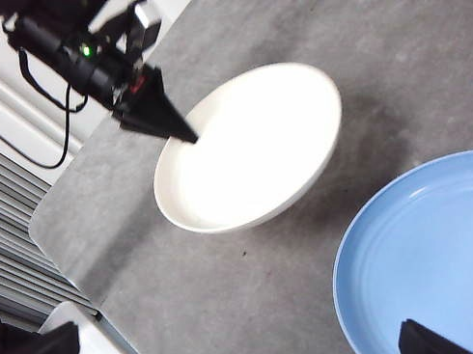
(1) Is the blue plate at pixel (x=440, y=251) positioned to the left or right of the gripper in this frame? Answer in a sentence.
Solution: The side of the gripper that the blue plate at pixel (x=440, y=251) is on is the right.
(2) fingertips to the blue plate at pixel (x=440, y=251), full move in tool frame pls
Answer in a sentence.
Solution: You'd move 15.3 cm to the right, 6.4 cm down and 20.1 cm forward.
